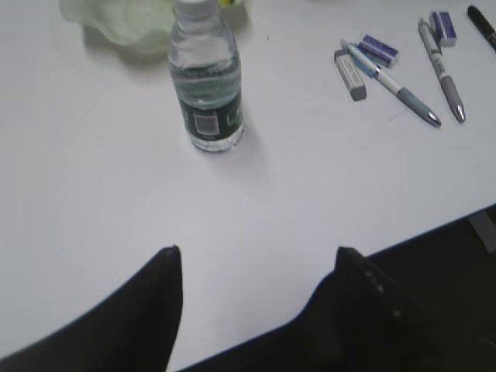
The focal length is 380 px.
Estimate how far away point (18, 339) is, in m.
0.315
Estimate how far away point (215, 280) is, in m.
0.335
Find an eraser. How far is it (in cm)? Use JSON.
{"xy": [346, 69], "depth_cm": 43.9}
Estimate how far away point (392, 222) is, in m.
0.358
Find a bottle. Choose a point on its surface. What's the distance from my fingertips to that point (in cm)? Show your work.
Where the fingertips would meet: at (257, 283), depth ~ 12.0 cm
Bottle: at (204, 56), depth ~ 27.1 cm
Ahead = object depth - fingertip depth = 27.1 - 12.0 = 15.1 cm
Right of the fingertips ~ -3.4 cm
Down from the fingertips ~ -11.7 cm
Distance = sqrt(ahead**2 + right**2 + down**2) = sqrt(15.1**2 + (-3.4)**2 + (-11.7)**2) = 19.4 cm
